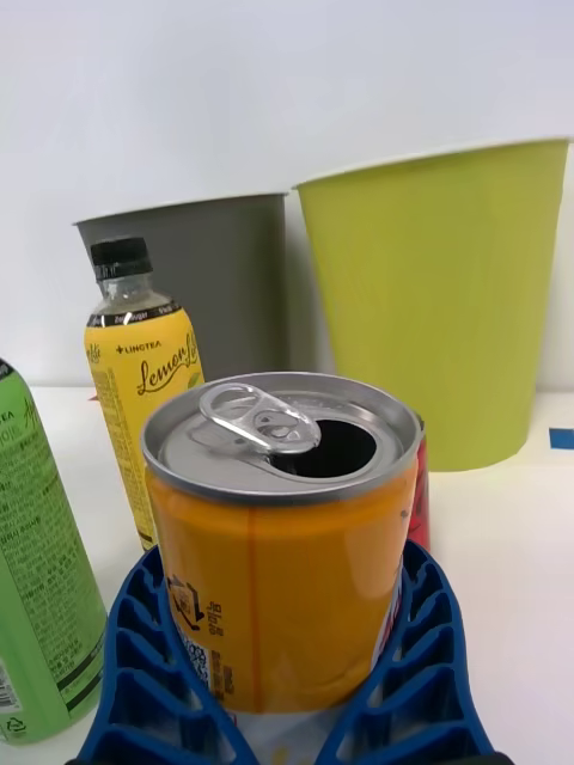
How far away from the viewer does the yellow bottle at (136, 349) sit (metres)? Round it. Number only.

0.25

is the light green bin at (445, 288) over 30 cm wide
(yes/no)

no

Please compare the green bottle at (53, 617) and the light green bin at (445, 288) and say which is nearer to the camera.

green bottle

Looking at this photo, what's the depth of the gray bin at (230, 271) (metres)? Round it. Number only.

0.40

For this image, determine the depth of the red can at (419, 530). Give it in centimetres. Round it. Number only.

22

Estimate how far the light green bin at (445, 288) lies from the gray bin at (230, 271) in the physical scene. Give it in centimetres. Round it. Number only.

18

